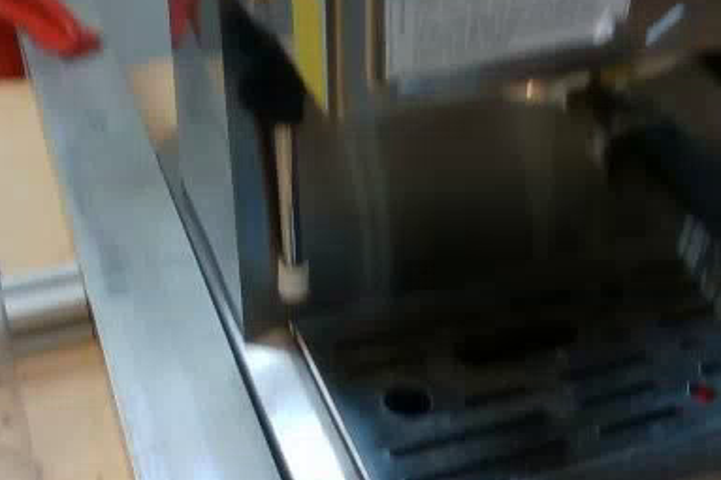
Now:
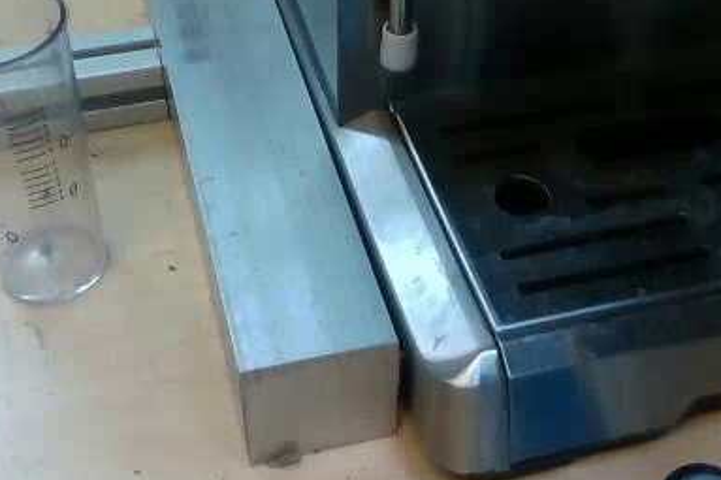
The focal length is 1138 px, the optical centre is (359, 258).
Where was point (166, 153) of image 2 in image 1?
[91, 376]
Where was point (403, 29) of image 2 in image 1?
[295, 261]
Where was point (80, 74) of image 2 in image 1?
[10, 311]
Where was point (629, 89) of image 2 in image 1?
[496, 299]
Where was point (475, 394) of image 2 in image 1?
out of view
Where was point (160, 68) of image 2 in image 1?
[85, 300]
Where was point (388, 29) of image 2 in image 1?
[283, 261]
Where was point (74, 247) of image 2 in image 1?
[7, 468]
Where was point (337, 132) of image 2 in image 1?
[245, 349]
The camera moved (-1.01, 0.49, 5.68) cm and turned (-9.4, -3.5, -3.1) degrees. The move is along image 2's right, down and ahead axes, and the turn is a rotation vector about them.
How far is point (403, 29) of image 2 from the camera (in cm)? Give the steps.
Match in image 1: (295, 261)
Lens distortion: small
Without the rotation = (295, 261) rotated by (9.4, 3.5, 3.1) degrees = (369, 71)
Shift in y = 71 - 29 = 42 px
Pixels from centre = 71 - 258 = -187 px
Depth = (focal length × move down - pixels from centre × move ahead) / shift = (1138 × 0.49 - (-187) × 5.68) / 42 = (557.62 - (-1062.16)) / 42 = 1619.78 / 42 = 38.6 cm
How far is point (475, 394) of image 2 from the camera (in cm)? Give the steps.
Match in image 1: out of view, so can't triangulate
Estimated depth ≈ 33.8 cm
